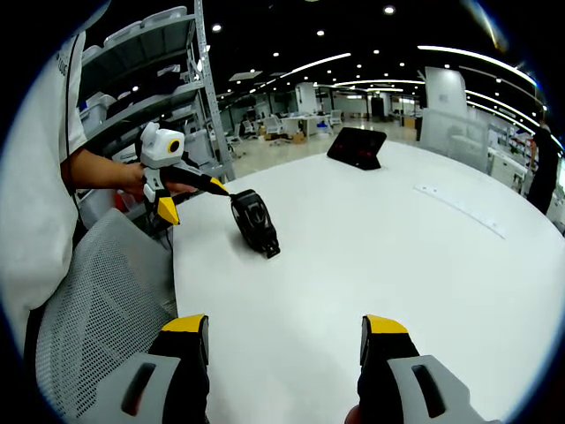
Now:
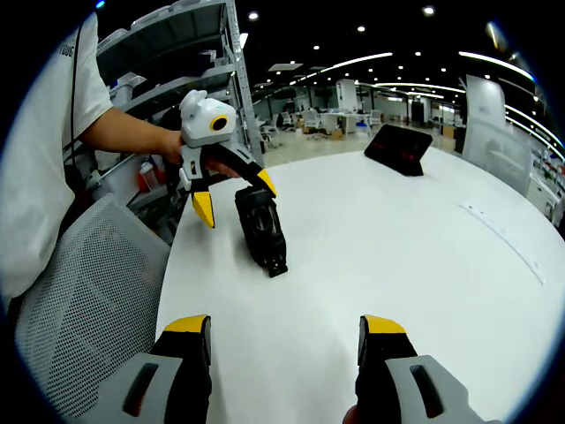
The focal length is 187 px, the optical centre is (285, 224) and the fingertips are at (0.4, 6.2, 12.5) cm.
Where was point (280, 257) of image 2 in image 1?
[273, 242]
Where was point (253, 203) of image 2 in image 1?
[250, 202]
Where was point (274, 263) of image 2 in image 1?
[269, 247]
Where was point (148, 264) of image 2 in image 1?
[155, 269]
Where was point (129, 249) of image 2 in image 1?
[135, 257]
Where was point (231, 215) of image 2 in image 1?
[222, 219]
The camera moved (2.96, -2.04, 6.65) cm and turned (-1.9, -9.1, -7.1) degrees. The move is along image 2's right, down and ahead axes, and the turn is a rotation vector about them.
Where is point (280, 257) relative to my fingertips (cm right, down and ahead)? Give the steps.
Same point in image 1: (273, 242)
Lens distortion: small
Corrected for the turn = (273, 242) rotated by (1.9, 9.1, 7.1) degrees = (301, 236)
Parallax in x = 301 - 280 = 21 px
Pixels from centre = 301 - 285 = 16 px
Depth = (focal length * move right - pixels from centre * move ahead) / parallax = (187 * 2.96 - 16 * 6.65) / 21 = (553.52 - 106.4) / 21 = 447.12 / 21 = 21.3 cm
Right of the camera = (x - centre x) * depth / focal length = (280 - 285) * 21.3 / 187 = -0.6 cm
Down from the camera = (y - centre y) * depth / focal length = (257 - 224) * 21.3 / 187 = 3.8 cm
Offset = (right, down, depth) - fingertips = (-0.6, 3.8, 21.3) - (0.4, 6.2, 12.5) = (-1.0, -2.4, 8.8) cm
Between the fingers? no
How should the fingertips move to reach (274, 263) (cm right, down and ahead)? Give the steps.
Same point in image 1: (269, 247)
Lens distortion: small
Corrected for the turn = (269, 247) rotated by (1.9, 9.1, 7.1) degrees = (296, 240)
Parallax in y = 240 - 263 = -23 px
Pixels from centre = 240 - 224 = 16 px
Depth = (focal length * move down - pixels from centre * move ahead) / parallax = (187 * (-2.04) - 16 * 6.65) / (-23) = (-381.48 - 106.4) / (-23) = -487.88 / (-23) = 21.2 cm
Right of the camera ≈ -1.2 cm
Down from the camera ≈ 4.6 cm
Offset = (right, down, depth) - fingertips = (-1.2, 4.6, 21.2) - (0.4, 6.2, 12.5) = (-1.6, -1.6, 8.7) cm
Between the fingers? no
